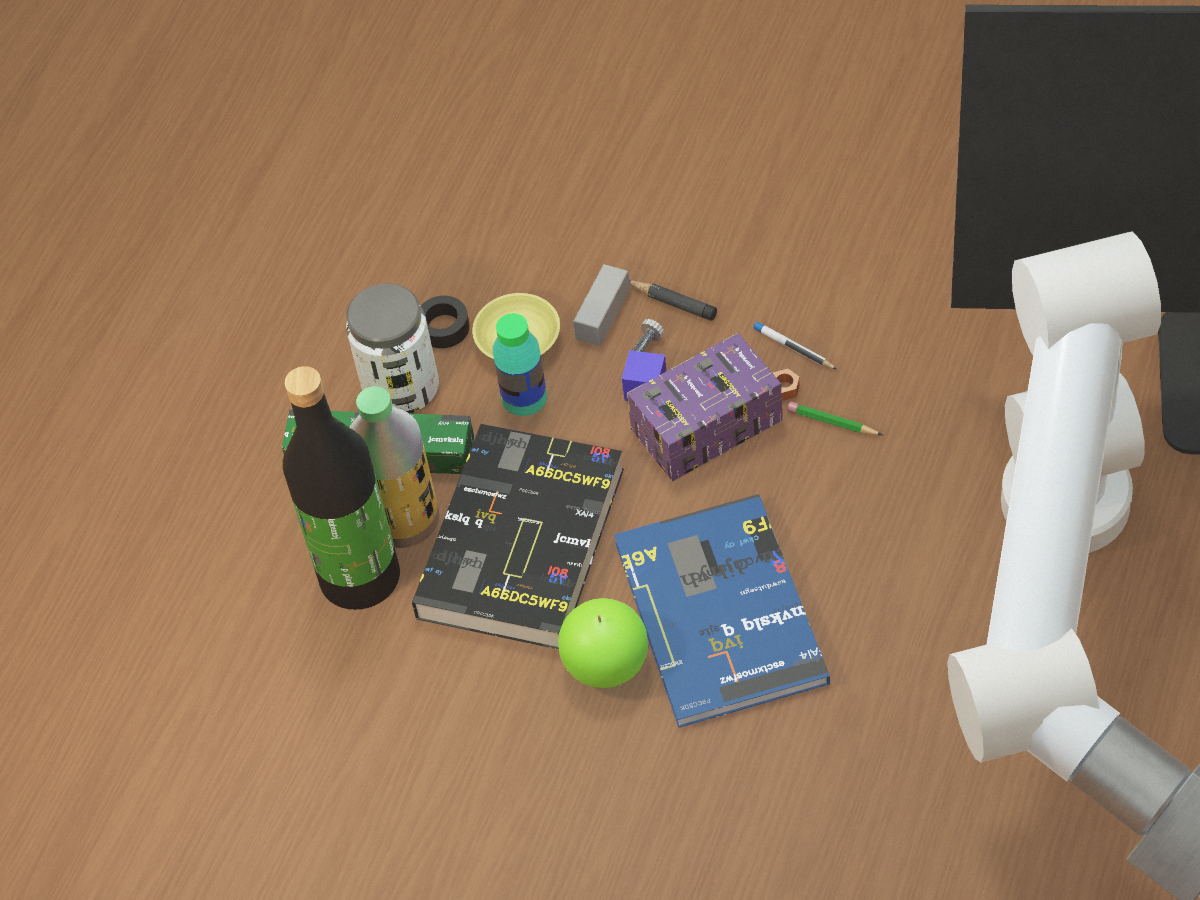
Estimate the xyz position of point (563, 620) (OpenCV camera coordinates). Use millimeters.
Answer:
(-33, 153, 2313)

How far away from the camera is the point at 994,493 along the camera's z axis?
2.382 metres

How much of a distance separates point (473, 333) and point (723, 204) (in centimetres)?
29.9

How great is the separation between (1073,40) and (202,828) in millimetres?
998

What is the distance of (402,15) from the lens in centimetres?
280.3

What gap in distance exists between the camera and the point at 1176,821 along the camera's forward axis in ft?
6.572

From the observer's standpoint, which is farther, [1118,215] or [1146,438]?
[1146,438]

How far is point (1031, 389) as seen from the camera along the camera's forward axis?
2.107 m

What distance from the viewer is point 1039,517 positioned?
81.24 inches

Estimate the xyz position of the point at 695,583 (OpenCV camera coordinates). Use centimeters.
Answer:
(8.7, 12.1, 233.4)

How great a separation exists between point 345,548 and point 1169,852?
0.757 m

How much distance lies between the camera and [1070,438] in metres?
2.074

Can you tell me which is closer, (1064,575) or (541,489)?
(1064,575)

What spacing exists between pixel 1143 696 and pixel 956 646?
0.551ft

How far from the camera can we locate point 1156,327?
6.936ft

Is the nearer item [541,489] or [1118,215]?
[1118,215]

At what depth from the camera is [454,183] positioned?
2656 millimetres
